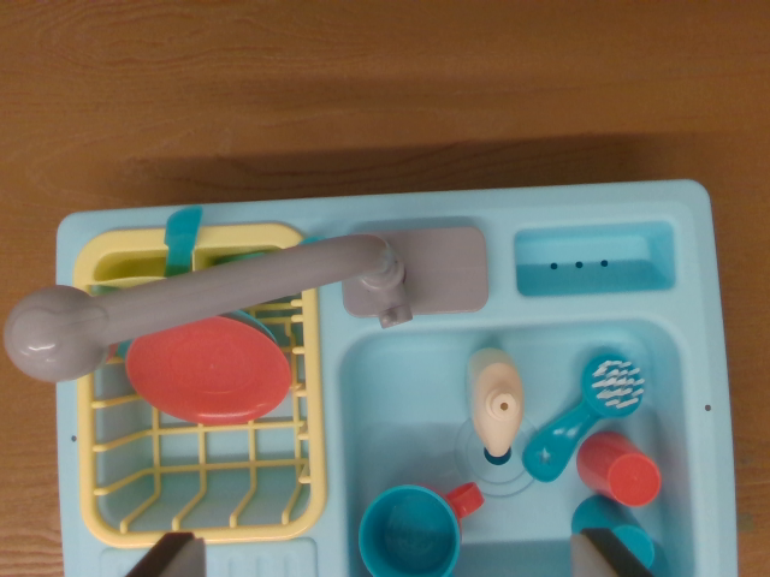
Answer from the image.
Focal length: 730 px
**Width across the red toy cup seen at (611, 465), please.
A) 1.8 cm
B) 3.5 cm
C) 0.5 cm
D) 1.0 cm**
B)

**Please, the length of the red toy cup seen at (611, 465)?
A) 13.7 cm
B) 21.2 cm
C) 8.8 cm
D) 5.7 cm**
D)

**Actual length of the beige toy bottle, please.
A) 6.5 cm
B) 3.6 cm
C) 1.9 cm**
A)

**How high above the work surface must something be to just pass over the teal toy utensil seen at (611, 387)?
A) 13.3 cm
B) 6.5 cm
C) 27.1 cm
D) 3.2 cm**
B)

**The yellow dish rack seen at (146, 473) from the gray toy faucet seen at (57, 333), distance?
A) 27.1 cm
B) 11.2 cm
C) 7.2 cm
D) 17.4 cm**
A)

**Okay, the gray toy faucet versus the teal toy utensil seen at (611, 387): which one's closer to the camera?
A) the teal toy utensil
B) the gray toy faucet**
B)

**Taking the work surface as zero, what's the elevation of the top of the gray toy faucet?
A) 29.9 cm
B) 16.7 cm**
A)

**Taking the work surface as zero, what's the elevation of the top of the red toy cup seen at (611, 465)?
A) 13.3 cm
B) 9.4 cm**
B)

